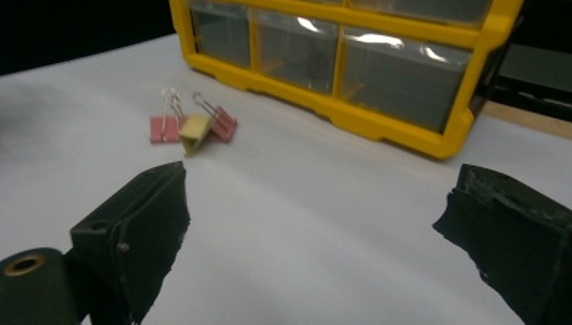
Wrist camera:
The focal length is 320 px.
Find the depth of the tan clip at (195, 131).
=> The depth is 29.8 centimeters.
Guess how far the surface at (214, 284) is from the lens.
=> The camera is 20.0 centimeters from the surface at (214, 284).
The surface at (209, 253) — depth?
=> The surface at (209, 253) sits about 21.9 centimeters away.
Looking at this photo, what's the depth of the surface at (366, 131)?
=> The camera is 33.1 centimeters from the surface at (366, 131).
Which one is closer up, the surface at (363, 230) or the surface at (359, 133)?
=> The surface at (363, 230) is closer.
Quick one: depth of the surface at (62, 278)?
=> Somewhere near 5.5 centimeters.
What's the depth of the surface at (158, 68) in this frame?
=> Its depth is about 48.6 centimeters.
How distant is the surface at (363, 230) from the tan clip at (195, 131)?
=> roughly 17.5 centimeters
